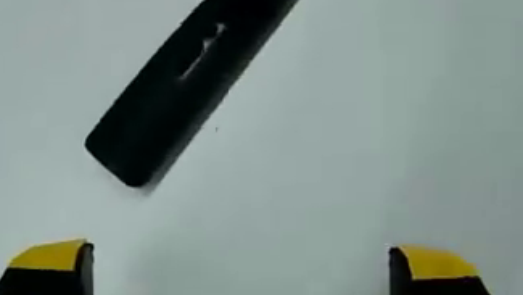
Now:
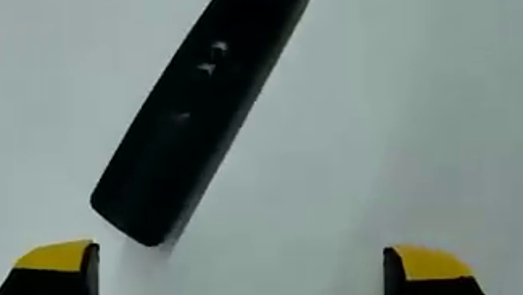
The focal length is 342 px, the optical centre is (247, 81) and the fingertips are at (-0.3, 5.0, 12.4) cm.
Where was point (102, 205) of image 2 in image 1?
[97, 146]
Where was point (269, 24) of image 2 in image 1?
[260, 16]
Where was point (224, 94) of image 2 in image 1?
[214, 69]
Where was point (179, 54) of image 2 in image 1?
[179, 31]
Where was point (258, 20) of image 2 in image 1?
[251, 10]
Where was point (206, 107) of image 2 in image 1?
[201, 74]
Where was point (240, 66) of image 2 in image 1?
[230, 47]
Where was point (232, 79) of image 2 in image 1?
[222, 57]
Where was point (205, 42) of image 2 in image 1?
[205, 23]
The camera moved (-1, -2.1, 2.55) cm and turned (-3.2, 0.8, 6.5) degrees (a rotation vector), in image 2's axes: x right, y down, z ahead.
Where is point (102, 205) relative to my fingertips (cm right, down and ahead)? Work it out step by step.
Same point in image 1: (97, 146)
Lens distortion: too large to triangulate
Depth by eye ≈ 13.0 cm
Right of the camera ≈ -6.2 cm
Down from the camera ≈ 5.3 cm
Offset = (right, down, depth) − fingertips = (-6.2, 5.3, 13.0) − (-0.3, 5.0, 12.4) = (-5.9, 0.3, 0.6) cm
Between the fingers? no
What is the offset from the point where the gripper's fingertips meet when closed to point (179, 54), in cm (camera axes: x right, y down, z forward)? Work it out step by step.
Same point in image 1: (179, 31)
Lens distortion: small
With the camera's turn undone = (179, 31) rotated by (3.2, -0.8, -6.5) degrees = (167, 20)
Disparity in y = 20 − 54 = -34 px
Pixels from centre = 20 − 81 = -61 px
Depth = (focal length × move down − pixels from centre × move ahead) ÷ disparity = (342 × (-2.1) − (-61) × 2.55) ÷ (-34) = (-718.2 − (-155.55)) ÷ (-34) = -562.65 ÷ (-34) = 16.5 cm
Right of the camera = (x − centre x) × depth ÷ focal length = (179 − 247) × 16.5 ÷ 342 = -3.3 cm
Down from the camera = (y − centre y) × depth ÷ focal length = (54 − 81) × 16.5 ÷ 342 = -1.3 cm
Offset = (right, down, depth) − fingertips = (-3.3, -1.3, 16.5) − (-0.3, 5.0, 12.4) = (-3.0, -6.3, 4.1) cm
Between the fingers? no
